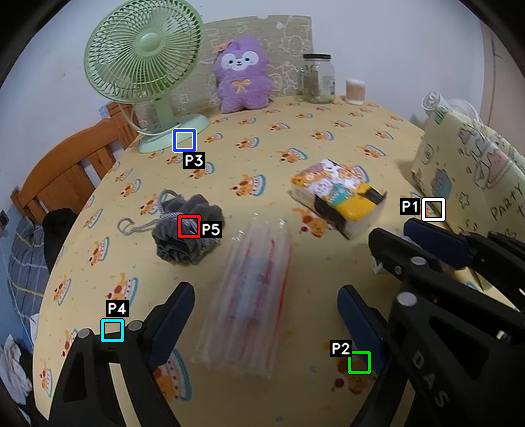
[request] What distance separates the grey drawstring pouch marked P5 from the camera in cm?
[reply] Roughly 13.1 cm
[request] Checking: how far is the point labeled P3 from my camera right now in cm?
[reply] Roughly 34.6 cm
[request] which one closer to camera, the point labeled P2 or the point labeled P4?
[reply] The point labeled P2
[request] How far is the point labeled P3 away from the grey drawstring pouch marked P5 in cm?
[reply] Roughly 29.7 cm
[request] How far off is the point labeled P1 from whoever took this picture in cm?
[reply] Roughly 15.9 cm
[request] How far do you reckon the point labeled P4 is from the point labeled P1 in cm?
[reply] Roughly 32.4 cm
